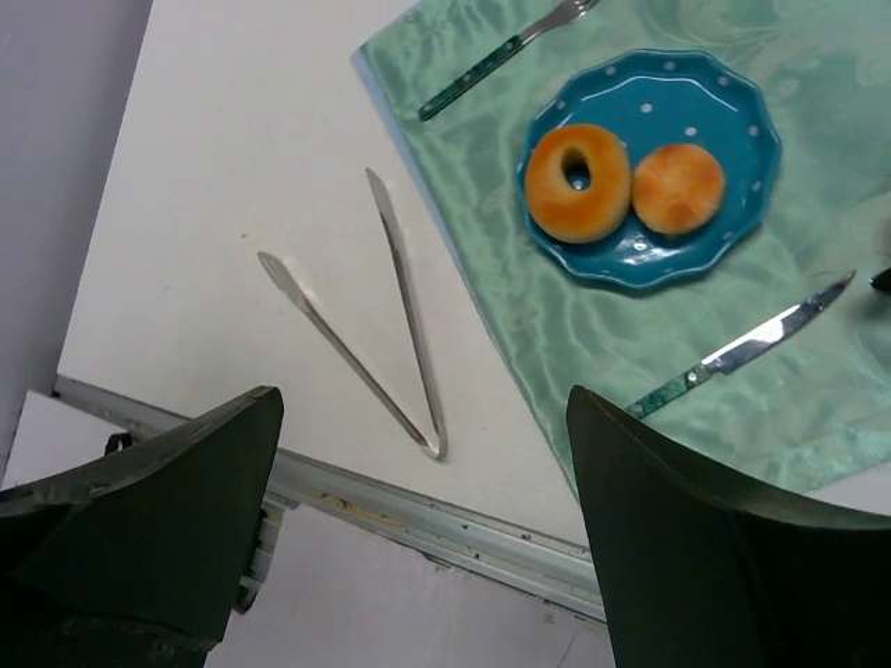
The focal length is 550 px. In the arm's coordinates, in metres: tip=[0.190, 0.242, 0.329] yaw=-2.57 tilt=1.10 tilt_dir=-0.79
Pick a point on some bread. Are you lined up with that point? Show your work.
Bread: pixel (577, 183)
Where the gripper would land, going straight down: (587, 424)
Error right in the picture ≈ 0.004 m
Error up in the picture ≈ 0.188 m
Picture right, in the arm's axes = (cos(yaw), sin(yaw)) = (cos(-2.57), sin(-2.57)) = (-0.841, -0.541)
Picture up, in the arm's axes = (-sin(yaw), cos(yaw)) = (0.541, -0.841)
Move = error right × picture right + error up × picture up = 0.004 × (-0.841, -0.541) + 0.188 × (0.541, -0.841) = (0.098, -0.160) m
New position = tip + move = (0.190, 0.242) + (0.098, -0.160) = (0.288, 0.082) m
Distance to move = √(0.098² + (-0.160)²) = 0.188 m
Lined up (within 0.02 m)? 0.188 ≥ 0.02, so no
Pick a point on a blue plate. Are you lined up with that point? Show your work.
Blue plate: pixel (655, 98)
Where the gripper would land, going straight down: (587, 424)
Error right in the picture ≈ 0.066 m
Error up in the picture ≈ 0.263 m
Picture right, in the arm's axes = (cos(yaw), sin(yaw)) = (cos(-2.57), sin(-2.57)) = (-0.841, -0.541)
Picture up, in the arm's axes = (-sin(yaw), cos(yaw)) = (0.541, -0.841)
Move = error right × picture right + error up × picture up = 0.066 × (-0.841, -0.541) + 0.263 × (0.541, -0.841) = (0.087, -0.257) m
New position = tip + move = (0.190, 0.242) + (0.087, -0.257) = (0.277, -0.015) m
Distance to move = √(0.087² + (-0.257)²) = 0.271 m
Lined up (within 0.02 m)? 0.271 ≥ 0.02, so no
